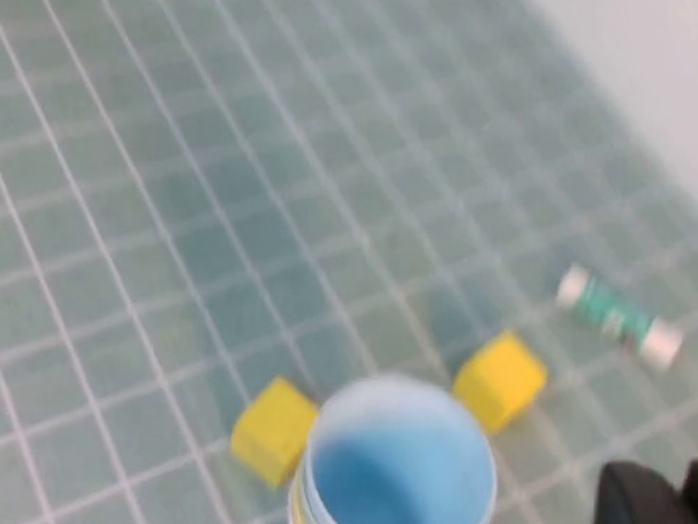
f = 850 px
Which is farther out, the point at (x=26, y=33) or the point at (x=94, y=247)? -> The point at (x=26, y=33).
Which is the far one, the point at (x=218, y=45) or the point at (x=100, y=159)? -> The point at (x=218, y=45).
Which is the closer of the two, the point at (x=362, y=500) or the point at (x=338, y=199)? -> The point at (x=362, y=500).
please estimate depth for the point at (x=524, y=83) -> About 0.723 meters.
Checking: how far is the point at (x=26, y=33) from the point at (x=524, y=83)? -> About 0.397 meters.
